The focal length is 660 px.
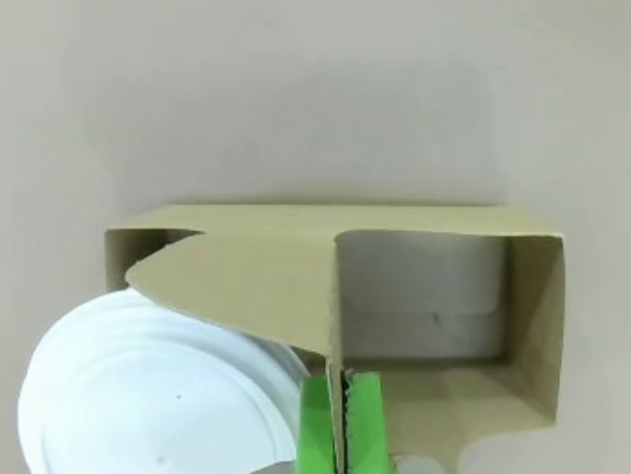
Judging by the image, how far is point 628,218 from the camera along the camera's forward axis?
33.4 cm

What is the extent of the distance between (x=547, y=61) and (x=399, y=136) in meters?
0.089

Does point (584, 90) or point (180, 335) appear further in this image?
point (584, 90)

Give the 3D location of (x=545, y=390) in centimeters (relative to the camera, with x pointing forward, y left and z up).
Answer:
(31.3, -11.5, -7.7)

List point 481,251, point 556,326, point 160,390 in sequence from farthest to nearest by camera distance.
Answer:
point 481,251 > point 556,326 > point 160,390

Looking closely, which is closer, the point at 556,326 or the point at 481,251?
the point at 556,326

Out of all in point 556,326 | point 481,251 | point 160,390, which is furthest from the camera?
point 481,251

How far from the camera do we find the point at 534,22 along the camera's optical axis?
320mm

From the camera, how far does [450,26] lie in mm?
320

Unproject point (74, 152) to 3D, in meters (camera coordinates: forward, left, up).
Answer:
(0.329, 0.126, 0.044)

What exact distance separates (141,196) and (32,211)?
0.206ft

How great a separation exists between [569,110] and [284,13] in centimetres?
15.6

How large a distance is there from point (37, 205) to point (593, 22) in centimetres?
31.2

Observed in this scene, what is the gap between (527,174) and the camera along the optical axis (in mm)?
331

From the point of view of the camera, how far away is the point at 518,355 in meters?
0.337

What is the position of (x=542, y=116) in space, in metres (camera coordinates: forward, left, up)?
(0.327, -0.117, 0.063)

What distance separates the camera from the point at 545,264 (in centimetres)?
31.2

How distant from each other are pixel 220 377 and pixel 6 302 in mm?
233

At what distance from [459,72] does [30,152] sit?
0.228m

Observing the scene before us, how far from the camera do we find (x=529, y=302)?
326 mm

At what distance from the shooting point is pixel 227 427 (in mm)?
158

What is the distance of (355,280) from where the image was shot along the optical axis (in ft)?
1.118
